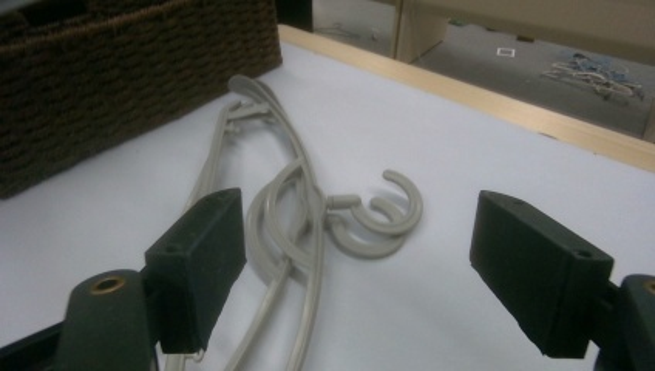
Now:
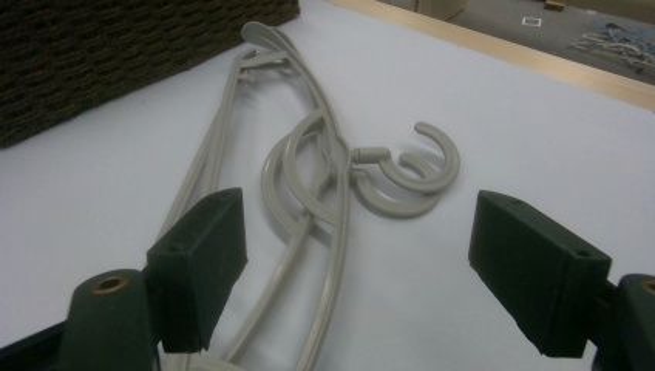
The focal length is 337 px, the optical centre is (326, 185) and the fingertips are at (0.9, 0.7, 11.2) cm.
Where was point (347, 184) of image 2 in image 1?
[321, 227]
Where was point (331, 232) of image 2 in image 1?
[307, 272]
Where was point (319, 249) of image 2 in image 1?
[297, 289]
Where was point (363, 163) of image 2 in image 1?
[337, 208]
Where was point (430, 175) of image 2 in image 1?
[397, 218]
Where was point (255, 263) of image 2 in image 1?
[240, 304]
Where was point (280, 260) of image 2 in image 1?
[262, 300]
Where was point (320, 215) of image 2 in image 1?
[297, 259]
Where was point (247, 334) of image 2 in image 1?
[233, 370]
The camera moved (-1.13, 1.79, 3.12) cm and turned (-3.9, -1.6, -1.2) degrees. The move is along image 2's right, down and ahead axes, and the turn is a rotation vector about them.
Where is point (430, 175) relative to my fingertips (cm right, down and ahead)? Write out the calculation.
In image 1: (397, 218)
Lens distortion: small
Corrected for the turn = (397, 218) rotated by (3.9, 1.6, 1.2) degrees = (406, 197)
Shift in x = 406 − 430 = -24 px
Pixels from centre = 406 − 326 = 80 px
Depth = (focal length × move right − pixels from centre × move ahead) ÷ shift = (337 × (-1.13) − 80 × 3.12) ÷ (-24) = (-380.81 − 249.6) ÷ (-24) = -630.41 ÷ (-24) = 26.3 cm
Right of the camera = (x − centre x) × depth ÷ focal length = (430 − 326) × 26.3 ÷ 337 = 8.1 cm
Down from the camera = (y − centre y) × depth ÷ focal length = (175 − 185) × 26.3 ÷ 337 = -0.8 cm
Offset = (right, down, depth) − fingertips = (8.1, -0.8, 26.3) − (0.9, 0.7, 11.2) = (7.2, -1.5, 15.1) cm
Would closing now pinch that exact spot? no
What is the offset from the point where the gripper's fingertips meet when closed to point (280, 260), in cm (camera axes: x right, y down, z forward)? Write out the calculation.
In image 1: (262, 300)
Lens distortion: small, but the shift is too small to rely on once the turn is undone
Depth ≈ 21.1 cm
Right of the camera = (x − centre x) × depth ÷ focal length = (280 − 326) × 21.1 ÷ 337 = -2.9 cm
Down from the camera = (y − centre y) × depth ÷ focal length = (260 − 185) × 21.1 ÷ 337 = 4.7 cm
Offset = (right, down, depth) − fingertips = (-2.9, 4.7, 21.1) − (0.9, 0.7, 11.2) = (-3.8, 4.0, 9.9) cm
Would closing now pinch that exact spot? no
